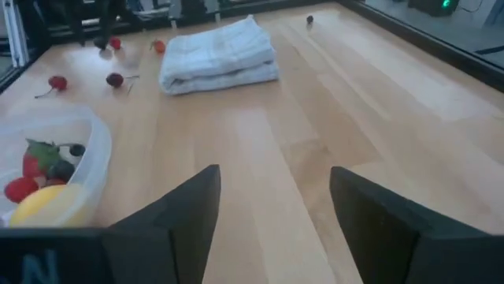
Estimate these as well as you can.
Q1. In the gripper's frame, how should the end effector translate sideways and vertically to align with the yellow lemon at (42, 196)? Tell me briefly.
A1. It's 0.169 m left and 0.051 m down.

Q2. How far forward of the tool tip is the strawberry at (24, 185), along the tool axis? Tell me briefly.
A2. 0.108 m ahead.

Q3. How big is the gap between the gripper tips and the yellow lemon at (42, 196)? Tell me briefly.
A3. Around 0.190 m, I'd say.

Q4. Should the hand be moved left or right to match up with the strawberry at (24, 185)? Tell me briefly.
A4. The strawberry at (24, 185)? left.

